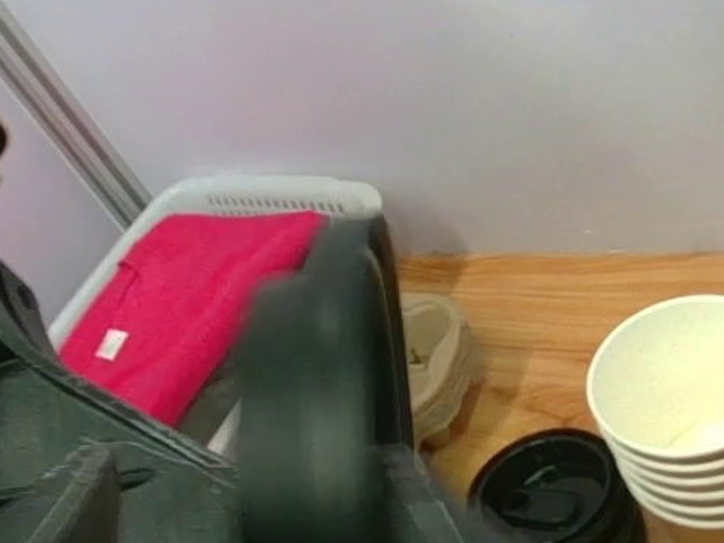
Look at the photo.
pixel 532,533 distance from lens (m):
0.55
pixel 529,303 distance from pixel 300,50 (m):
0.25
line length pixel 512,220 to pixel 26,364 (m):
0.59
pixel 529,303 depth from viewpoint (m):
0.75
pixel 26,364 camera range (m):
0.21
pixel 300,50 depth (m):
0.72
pixel 477,277 depth estimate (m):
0.80
measured distance pixel 532,533 to pixel 477,277 (m):
0.29
